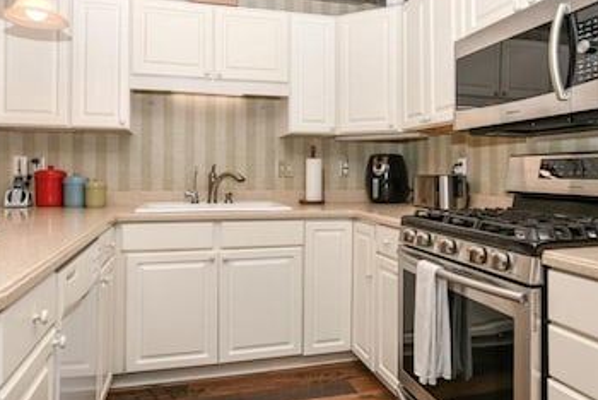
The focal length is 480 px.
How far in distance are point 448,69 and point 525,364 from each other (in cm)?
149

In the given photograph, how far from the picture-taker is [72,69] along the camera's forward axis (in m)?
2.76

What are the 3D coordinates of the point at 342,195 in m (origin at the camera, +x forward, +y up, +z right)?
(3.53, 0.04, 0.32)

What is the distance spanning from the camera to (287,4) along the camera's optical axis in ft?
11.2

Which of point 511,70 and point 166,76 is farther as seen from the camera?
point 166,76

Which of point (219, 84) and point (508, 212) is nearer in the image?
point (508, 212)

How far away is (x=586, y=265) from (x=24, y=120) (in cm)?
280

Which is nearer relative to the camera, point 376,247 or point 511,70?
point 511,70

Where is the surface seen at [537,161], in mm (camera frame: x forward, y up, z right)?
(2109, 175, 1054)

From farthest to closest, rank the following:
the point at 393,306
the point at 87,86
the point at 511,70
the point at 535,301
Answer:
the point at 87,86, the point at 393,306, the point at 511,70, the point at 535,301

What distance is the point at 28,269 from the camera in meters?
1.11

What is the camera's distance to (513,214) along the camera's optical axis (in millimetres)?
1933

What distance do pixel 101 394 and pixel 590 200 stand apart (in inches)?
86.9

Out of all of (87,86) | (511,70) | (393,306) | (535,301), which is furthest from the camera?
(87,86)

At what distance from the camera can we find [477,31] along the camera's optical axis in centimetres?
209

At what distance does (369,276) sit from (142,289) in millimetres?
1190

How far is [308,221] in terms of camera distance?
2776 millimetres

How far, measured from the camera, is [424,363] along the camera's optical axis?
1.82m

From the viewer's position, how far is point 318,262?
9.17ft

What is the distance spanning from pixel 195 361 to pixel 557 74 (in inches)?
85.3

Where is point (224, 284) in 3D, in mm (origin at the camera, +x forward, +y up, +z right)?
(2657, -450, -400)

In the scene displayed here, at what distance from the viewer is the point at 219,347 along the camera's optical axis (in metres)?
2.66

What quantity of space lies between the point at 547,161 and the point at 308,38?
1709 millimetres
